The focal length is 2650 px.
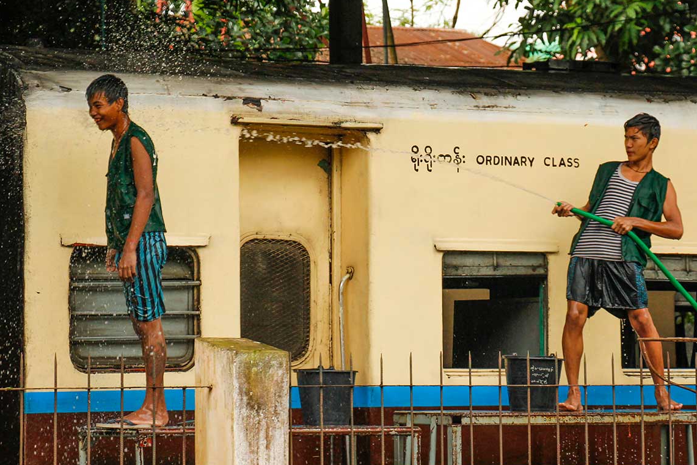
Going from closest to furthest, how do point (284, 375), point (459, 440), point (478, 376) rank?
1. point (284, 375)
2. point (459, 440)
3. point (478, 376)

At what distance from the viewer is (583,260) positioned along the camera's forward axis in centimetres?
1713

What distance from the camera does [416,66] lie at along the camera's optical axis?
18565 millimetres

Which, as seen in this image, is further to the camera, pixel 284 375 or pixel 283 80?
pixel 283 80

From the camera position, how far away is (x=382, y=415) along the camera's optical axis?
1301 cm

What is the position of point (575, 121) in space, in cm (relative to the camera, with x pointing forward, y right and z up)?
(1813, 156, 76)

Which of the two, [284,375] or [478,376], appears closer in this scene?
[284,375]

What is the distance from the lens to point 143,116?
16.3 metres

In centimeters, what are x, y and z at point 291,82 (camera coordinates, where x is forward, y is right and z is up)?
(1708, -37, 97)

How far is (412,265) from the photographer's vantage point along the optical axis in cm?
1728

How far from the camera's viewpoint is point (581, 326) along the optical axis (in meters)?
16.9

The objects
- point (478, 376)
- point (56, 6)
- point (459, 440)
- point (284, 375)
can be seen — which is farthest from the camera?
point (56, 6)

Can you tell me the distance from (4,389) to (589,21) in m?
20.6

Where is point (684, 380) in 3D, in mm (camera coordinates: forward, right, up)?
(18593, 2359, -1040)

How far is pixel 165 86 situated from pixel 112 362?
5.85ft

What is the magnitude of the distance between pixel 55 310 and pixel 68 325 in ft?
0.41

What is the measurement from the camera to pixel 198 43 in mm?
28535

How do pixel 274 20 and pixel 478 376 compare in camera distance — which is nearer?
pixel 478 376

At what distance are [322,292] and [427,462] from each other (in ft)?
4.71

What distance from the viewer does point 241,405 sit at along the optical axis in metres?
11.5

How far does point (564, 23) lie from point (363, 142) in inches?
600

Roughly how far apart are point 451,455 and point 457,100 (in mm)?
3707

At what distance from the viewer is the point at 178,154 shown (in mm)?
16422
